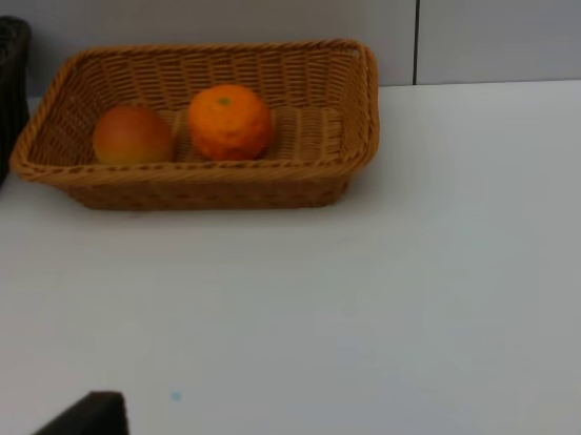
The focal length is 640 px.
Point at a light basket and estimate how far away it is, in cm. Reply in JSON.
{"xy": [211, 191], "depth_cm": 53.4}
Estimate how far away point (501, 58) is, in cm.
66.8
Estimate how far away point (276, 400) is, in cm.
43.0
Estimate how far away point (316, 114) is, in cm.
65.3
